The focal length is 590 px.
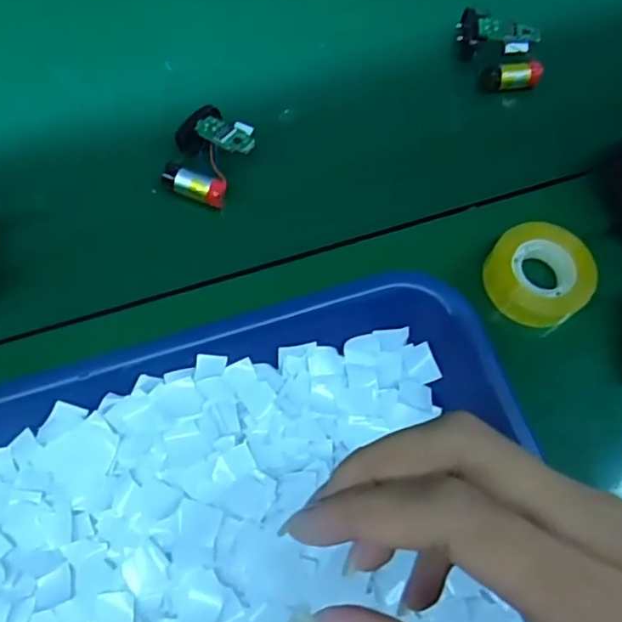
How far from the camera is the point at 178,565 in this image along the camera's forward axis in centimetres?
25.0

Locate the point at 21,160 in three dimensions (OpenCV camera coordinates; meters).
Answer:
(-0.169, -0.088, 0.347)

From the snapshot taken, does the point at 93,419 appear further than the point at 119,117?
No

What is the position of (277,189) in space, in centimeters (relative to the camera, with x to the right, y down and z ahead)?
(-2.1, -7.5, 36.5)

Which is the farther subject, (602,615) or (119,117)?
(119,117)

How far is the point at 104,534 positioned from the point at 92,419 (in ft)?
0.17

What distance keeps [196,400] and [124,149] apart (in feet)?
0.56

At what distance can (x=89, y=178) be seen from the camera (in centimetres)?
34.9

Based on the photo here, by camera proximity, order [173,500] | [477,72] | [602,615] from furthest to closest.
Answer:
[477,72], [173,500], [602,615]

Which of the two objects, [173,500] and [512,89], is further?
[512,89]

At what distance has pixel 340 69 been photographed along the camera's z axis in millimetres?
396

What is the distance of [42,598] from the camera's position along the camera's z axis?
0.26m

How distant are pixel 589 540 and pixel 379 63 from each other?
0.34 metres

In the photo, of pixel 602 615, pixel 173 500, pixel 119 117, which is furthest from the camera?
pixel 119 117

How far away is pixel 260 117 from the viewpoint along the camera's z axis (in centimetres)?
37.2

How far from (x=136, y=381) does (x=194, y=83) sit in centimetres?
20.7

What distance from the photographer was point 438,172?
371 millimetres

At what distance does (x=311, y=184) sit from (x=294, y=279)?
0.06 metres

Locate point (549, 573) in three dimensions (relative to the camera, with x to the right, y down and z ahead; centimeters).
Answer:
(5.4, 6.0, 13.5)

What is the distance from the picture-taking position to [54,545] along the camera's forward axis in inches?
10.40

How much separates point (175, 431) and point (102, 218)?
14.6cm

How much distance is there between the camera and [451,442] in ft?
0.53

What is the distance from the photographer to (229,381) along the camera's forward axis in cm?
28.7
